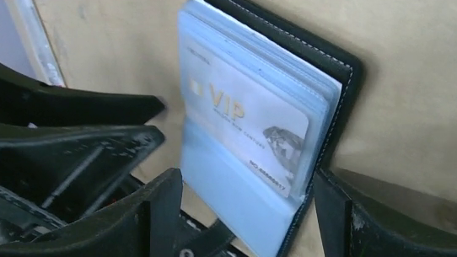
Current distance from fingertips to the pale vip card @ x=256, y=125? roughly 1.0 in
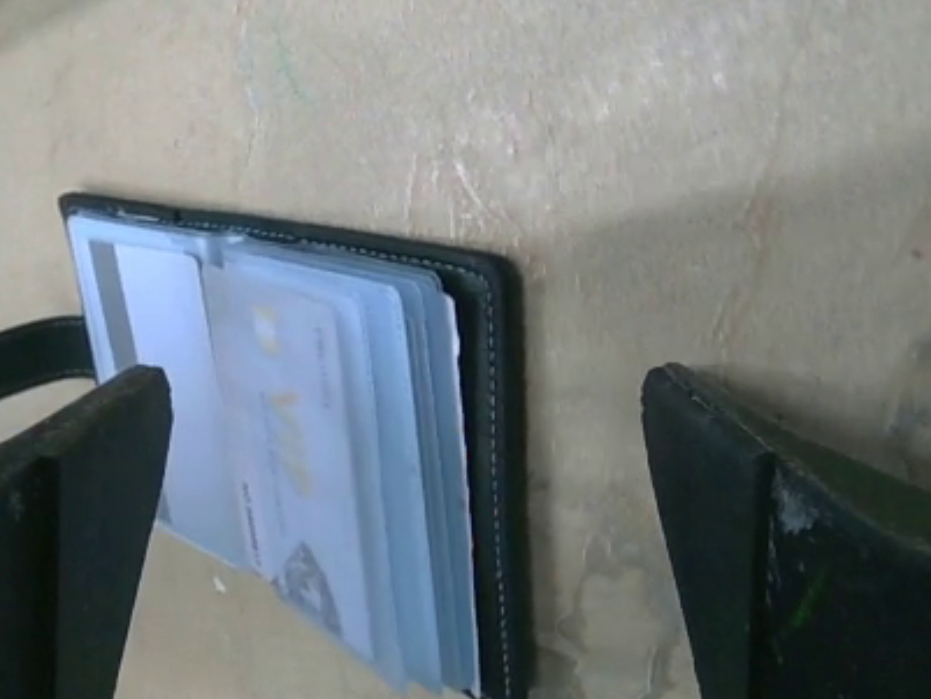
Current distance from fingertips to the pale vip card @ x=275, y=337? roughly 2.3 in
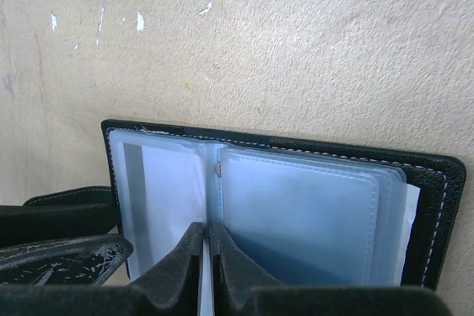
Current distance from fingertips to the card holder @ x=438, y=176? roughly 3.5 in
